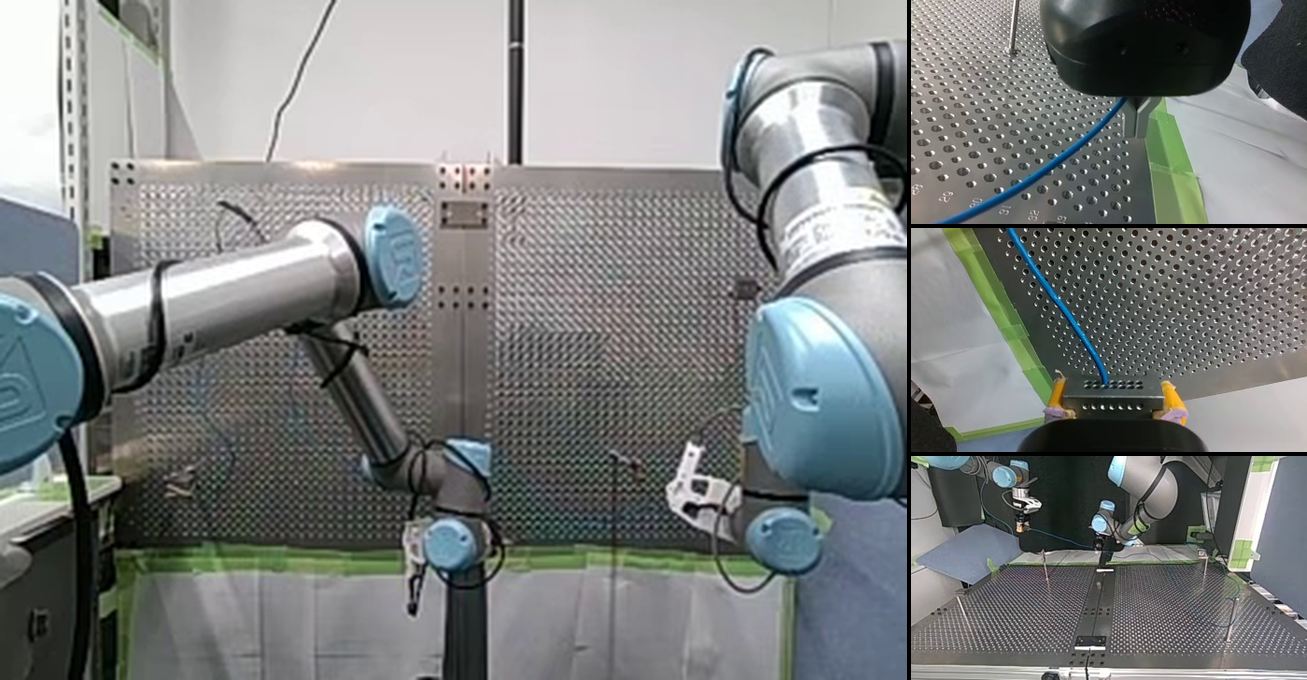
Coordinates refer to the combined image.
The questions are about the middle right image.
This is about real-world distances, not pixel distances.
How far are the spot at pixel column 1277, row 272 and the spot at pixel column 1287, row 389 from each other? approx. 23.5 centimetres
the depth at the spot at pixel column 1223, row 256? approx. 37.1 centimetres
If you measured straight from the spot at pixel column 1263, row 360 to the spot at pixel column 916, row 361 with a ruler, what would you get? approx. 63.3 centimetres
Tell me if the spot at pixel column 990, row 342 is nearer to the camera than 70 centimetres. Return a boolean. true
